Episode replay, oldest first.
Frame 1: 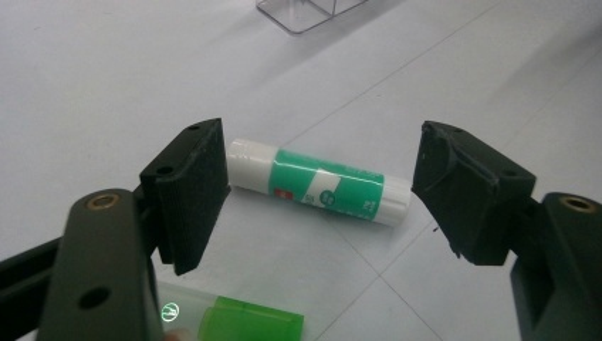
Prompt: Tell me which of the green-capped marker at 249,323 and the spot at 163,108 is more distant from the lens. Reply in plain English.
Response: Looks like the spot at 163,108.

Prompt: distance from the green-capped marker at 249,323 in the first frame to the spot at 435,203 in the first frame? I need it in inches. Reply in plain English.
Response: Around 3 inches.

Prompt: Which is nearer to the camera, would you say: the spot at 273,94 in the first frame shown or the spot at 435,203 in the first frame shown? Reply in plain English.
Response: The spot at 435,203 in the first frame shown is closer to the camera.

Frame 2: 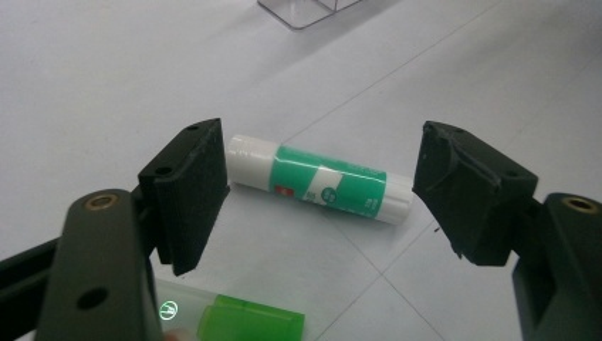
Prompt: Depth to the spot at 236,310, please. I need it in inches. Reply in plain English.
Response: Depth: 5 inches.

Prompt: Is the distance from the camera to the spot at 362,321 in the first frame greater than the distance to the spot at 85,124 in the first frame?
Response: no

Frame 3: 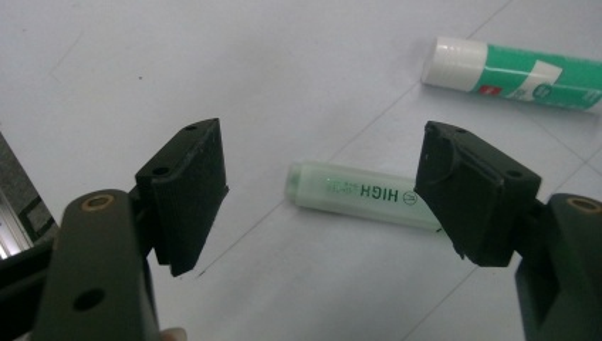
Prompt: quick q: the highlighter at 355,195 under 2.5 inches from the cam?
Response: no

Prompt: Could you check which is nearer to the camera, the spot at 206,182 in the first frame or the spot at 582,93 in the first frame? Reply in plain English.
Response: It looks like the spot at 206,182 in the first frame is nearer.

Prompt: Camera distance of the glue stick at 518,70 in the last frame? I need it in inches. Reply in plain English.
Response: I'd estimate 6 inches.

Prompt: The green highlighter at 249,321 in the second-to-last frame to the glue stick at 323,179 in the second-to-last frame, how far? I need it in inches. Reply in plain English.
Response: Looks like 3 inches.

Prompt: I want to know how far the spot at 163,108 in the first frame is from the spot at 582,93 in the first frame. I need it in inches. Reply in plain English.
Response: Somewhere around 12 inches.

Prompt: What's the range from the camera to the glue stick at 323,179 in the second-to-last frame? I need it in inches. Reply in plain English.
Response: I'd estimate 6 inches.

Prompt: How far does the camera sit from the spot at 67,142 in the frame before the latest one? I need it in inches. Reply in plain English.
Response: Maybe 7 inches.

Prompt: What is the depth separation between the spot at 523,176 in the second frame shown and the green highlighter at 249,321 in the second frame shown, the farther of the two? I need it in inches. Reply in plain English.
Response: My estimate is 2 inches.

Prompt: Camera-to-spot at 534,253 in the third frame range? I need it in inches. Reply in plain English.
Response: Roughly 3 inches from the viewpoint.

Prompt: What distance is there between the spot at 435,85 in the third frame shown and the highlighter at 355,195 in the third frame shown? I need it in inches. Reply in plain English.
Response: About 3 inches, straight-line.

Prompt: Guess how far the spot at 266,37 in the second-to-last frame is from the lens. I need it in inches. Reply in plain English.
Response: The depth is 10 inches.

